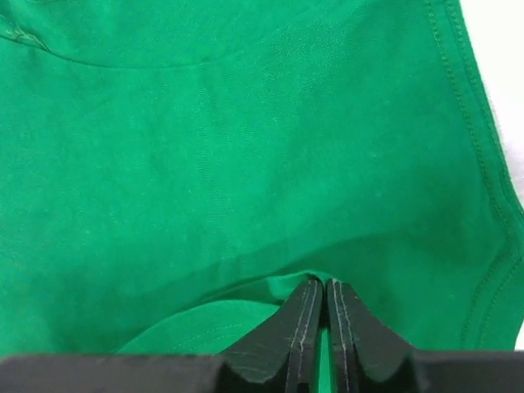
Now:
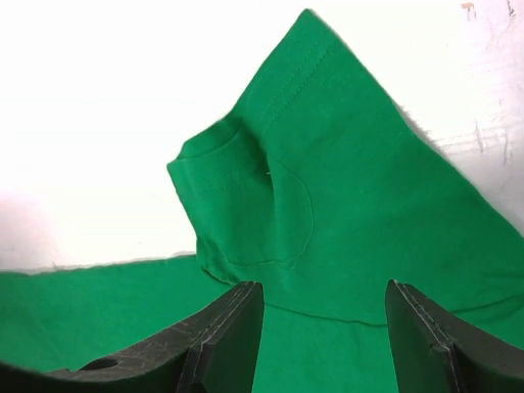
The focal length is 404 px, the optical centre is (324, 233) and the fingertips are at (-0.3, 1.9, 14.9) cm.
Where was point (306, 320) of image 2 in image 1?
[142, 75]
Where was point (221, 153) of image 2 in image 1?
out of view
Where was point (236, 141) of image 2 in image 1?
out of view
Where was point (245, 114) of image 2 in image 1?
out of view
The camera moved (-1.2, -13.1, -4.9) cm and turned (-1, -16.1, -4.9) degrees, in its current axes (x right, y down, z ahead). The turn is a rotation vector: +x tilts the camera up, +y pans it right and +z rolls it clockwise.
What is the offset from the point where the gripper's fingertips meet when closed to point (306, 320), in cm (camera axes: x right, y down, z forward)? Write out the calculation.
Match in image 1: (142, 75)
Lens distortion: small
With the camera's turn undone = (142, 75) rotated by (1, 16.1, 4.9) degrees = (278, 70)
Shift in y = 70 - 320 = -250 px
Pixels from centre = 70 - 233 = -163 px
Depth = (focal length · move down - pixels from centre · move ahead) / shift = (404 · (-13.1) - (-163) · (-4.9)) / (-250) = (-5292.4 - 798.7) / (-250) = -6091.1 / (-250) = 24.4 cm
Right of the camera = (x - centre x) · depth / focal length = (306 - 324) · 24.4 / 404 = -1.1 cm
Down from the camera = (y - centre y) · depth / focal length = (320 - 233) · 24.4 / 404 = 5.3 cm
Offset = (right, down, depth) - fingertips = (-1.1, 5.3, 24.4) - (-0.3, 1.9, 14.9) = (-0.8, 3.4, 9.5) cm
Between the fingers? no
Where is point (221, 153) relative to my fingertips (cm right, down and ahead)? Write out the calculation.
Match in image 1: out of view, so can't triangulate
Estimated depth ≈ 22.1 cm
Right of the camera = (x - centre x) · depth / focal length = (221 - 324) · 22.1 / 404 = -5.6 cm
Down from the camera = (y - centre y) · depth / focal length = (153 - 233) · 22.1 / 404 = -4.4 cm
Offset = (right, down, depth) - fingertips = (-5.6, -4.4, 22.1) - (-0.3, 1.9, 14.9) = (-5.3, -6.3, 7.2) cm
Between the fingers? no
